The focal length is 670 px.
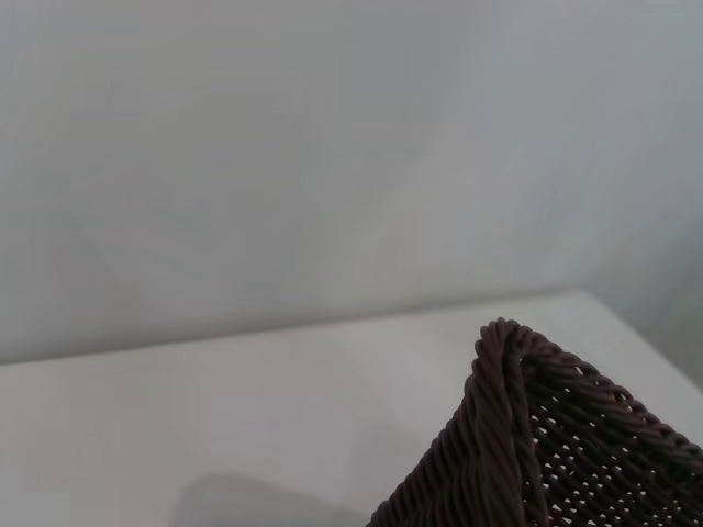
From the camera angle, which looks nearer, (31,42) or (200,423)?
(31,42)

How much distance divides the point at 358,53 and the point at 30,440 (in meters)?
0.26

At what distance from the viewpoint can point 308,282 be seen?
0.49 m

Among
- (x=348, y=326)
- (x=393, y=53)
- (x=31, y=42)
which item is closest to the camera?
(x=31, y=42)

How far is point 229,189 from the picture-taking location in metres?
0.38

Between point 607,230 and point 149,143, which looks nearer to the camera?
point 149,143

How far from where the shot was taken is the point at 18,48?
0.27 metres

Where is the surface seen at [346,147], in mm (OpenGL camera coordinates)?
(1, 72, -406)

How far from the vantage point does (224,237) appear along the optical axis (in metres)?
0.41

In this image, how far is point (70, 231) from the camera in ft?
1.14

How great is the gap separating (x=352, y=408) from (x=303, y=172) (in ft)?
0.57

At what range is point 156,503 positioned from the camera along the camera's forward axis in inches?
13.47

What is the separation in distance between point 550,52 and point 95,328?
338 millimetres

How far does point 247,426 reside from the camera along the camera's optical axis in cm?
41.1

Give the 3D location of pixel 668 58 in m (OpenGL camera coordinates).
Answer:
(0.250, 0.161, -0.522)

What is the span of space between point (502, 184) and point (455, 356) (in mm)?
159

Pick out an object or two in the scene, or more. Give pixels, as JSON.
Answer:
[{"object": "basket", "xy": [516, 440]}]

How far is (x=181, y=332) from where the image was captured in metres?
0.45
